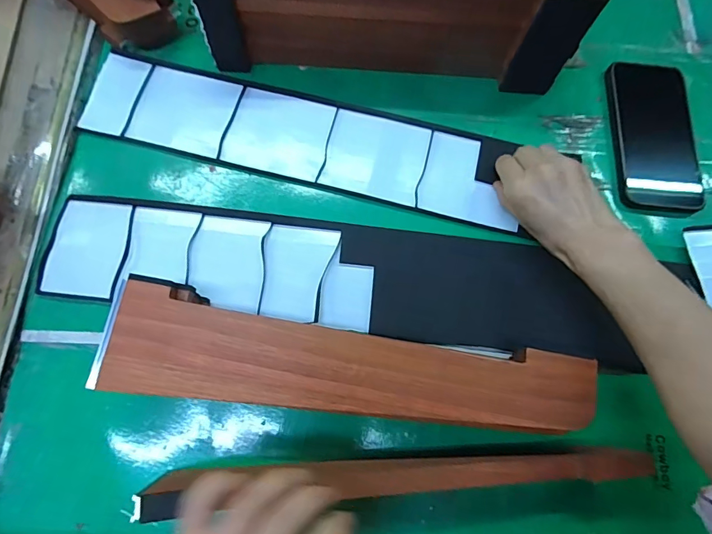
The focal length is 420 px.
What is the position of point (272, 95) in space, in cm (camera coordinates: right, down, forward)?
(-8.6, -17.7, 42.6)

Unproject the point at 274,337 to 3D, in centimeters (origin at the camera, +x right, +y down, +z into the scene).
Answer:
(-6.0, 5.1, 29.8)

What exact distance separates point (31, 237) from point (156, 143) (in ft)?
0.466

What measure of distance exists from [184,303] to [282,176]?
16.0 centimetres

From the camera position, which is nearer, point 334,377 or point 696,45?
point 334,377

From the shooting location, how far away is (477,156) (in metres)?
0.420

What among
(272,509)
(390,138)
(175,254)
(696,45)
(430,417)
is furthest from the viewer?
(696,45)

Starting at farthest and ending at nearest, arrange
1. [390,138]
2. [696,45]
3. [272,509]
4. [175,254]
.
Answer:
[696,45], [390,138], [175,254], [272,509]

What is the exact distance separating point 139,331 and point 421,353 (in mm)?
202

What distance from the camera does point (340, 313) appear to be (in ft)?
1.200

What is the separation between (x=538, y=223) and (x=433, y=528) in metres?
0.257

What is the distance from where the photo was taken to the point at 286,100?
425 mm

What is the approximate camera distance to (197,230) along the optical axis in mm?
375

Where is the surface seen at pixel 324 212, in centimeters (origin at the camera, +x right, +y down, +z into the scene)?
(-3.0, -5.2, 39.3)

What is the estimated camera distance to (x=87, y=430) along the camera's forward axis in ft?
1.081

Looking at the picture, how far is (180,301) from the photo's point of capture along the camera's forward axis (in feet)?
0.985

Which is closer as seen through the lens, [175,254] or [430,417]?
[430,417]

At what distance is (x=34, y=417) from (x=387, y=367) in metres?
0.291

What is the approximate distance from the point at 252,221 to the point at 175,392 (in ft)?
0.547

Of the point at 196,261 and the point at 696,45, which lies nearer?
the point at 196,261

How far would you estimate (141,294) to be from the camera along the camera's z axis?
295 mm

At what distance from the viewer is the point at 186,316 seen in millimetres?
297

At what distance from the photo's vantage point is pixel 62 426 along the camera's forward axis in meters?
0.329
